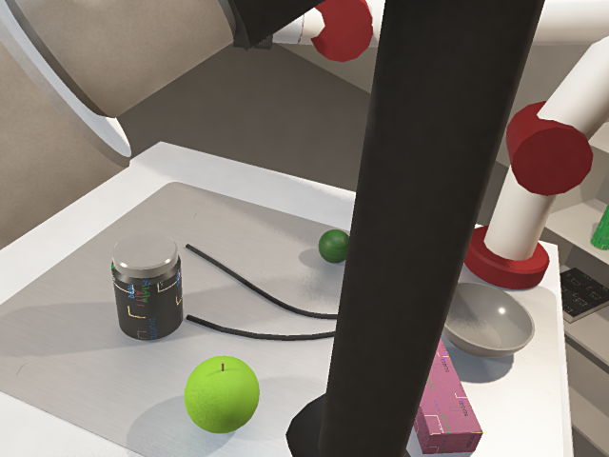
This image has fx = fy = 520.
Operator: By what amount is the ball at (334, 246) deeper than pixel (348, 296)? Measure in mm.
Robot: 439
Operator: i need the depth for the bowl at (487, 321)
Measure in mm.
Robot: 652
Operator: Next: the box at (445, 411) or pixel (46, 121), which is closer to the camera?
Robot: pixel (46, 121)
Operator: Between pixel (197, 267) and pixel (243, 30), what's closest to the camera?
Robot: pixel (243, 30)
Operator: Pixel (489, 253) is how far from the camera? Measure in mm.
Robot: 728
Operator: From where this photo was taken, how far away is pixel (40, 367)? Measure in mm.
Robot: 535
Operator: Tell me how far into the scene pixel (440, 392) sits, measured from the camera. Measure in mm.
Robot: 518
